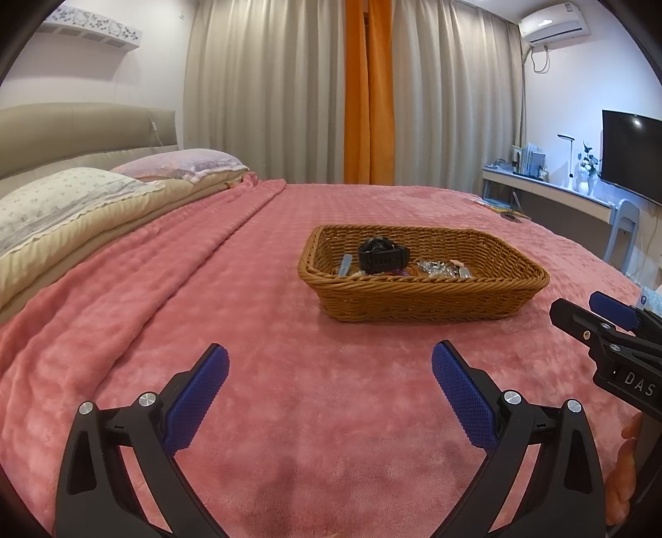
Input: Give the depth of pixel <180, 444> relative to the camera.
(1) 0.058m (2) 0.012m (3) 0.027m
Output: (1) 0.058m
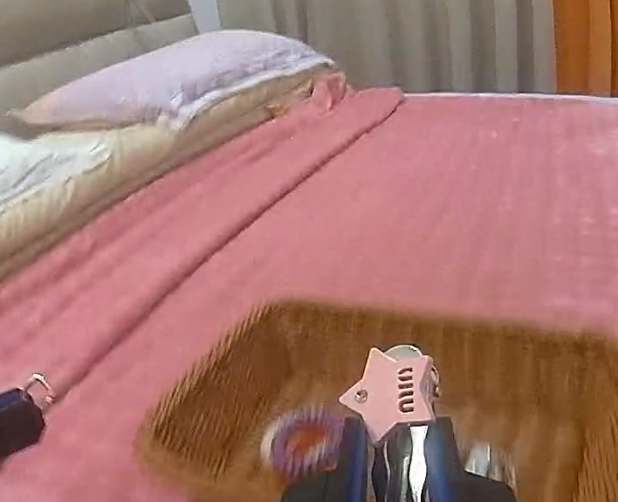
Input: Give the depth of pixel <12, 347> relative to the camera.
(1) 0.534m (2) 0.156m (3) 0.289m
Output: (1) 0.534m
